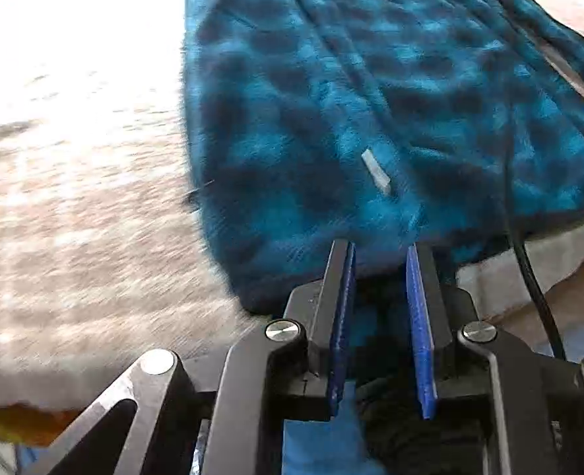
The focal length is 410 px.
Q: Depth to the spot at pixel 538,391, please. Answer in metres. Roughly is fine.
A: 0.06 m
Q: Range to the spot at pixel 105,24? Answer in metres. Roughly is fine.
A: 0.36 m
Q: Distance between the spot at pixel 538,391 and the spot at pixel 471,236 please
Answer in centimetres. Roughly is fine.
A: 18 cm
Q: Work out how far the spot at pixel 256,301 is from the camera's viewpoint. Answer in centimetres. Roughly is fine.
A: 20 cm
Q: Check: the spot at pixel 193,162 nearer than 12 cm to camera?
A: Nope
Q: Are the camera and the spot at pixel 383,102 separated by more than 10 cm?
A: Yep
